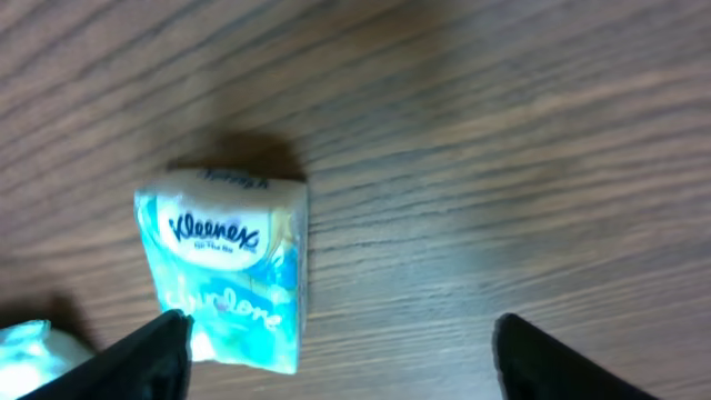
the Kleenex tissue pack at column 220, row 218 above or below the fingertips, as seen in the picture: Above.
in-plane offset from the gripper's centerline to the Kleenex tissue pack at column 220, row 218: Left: 40 millimeters, up: 20 millimeters.
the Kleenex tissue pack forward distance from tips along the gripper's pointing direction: 24 millimeters.
